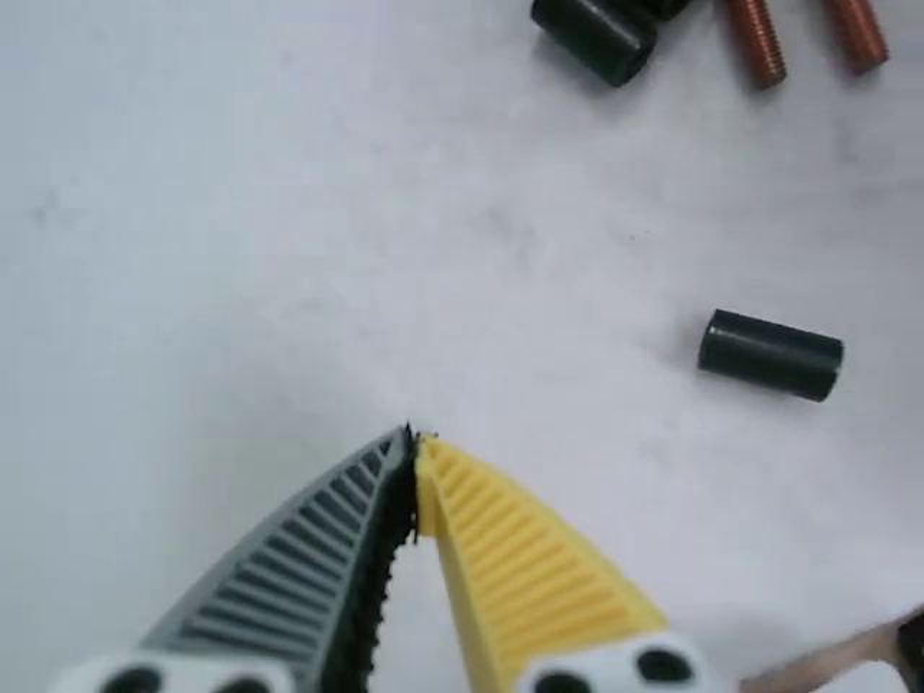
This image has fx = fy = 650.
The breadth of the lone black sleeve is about 1.7 centimeters.
